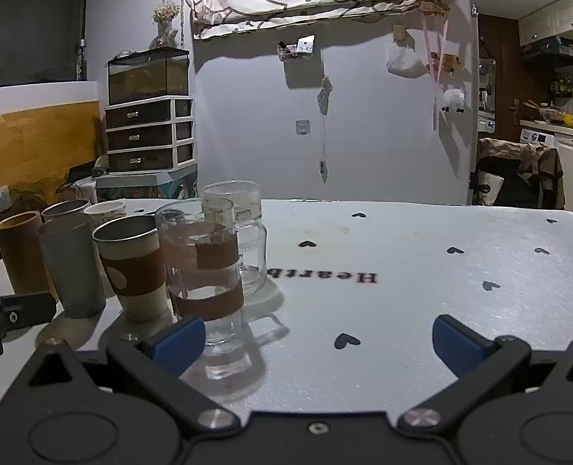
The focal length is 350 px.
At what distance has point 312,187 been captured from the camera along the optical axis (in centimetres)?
142.0

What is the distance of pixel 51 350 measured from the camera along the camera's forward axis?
76 mm

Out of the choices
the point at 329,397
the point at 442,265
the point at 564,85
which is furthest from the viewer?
the point at 564,85

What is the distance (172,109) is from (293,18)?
0.574 metres

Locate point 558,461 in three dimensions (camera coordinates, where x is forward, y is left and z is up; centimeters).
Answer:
(3.5, -4.3, -3.8)

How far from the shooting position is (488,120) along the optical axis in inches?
115.92

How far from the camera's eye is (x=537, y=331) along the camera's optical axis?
0.292 m

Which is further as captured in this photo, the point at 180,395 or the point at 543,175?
the point at 543,175

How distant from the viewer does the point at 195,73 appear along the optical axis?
136.4cm

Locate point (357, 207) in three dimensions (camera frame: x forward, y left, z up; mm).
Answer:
(737, -151, 54)

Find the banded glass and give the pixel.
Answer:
(203, 276)

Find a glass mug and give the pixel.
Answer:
(242, 232)

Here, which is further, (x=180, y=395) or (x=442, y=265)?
(x=442, y=265)

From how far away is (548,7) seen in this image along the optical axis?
1.825m

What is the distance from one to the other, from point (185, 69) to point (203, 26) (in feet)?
0.649

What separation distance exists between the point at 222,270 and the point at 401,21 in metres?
1.232

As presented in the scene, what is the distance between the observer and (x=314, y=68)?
4.107 ft

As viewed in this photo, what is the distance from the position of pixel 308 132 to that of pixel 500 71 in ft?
8.854

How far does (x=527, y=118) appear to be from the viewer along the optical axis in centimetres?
270.9

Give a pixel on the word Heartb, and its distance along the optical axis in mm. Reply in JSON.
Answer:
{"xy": [323, 276], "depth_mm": 460}
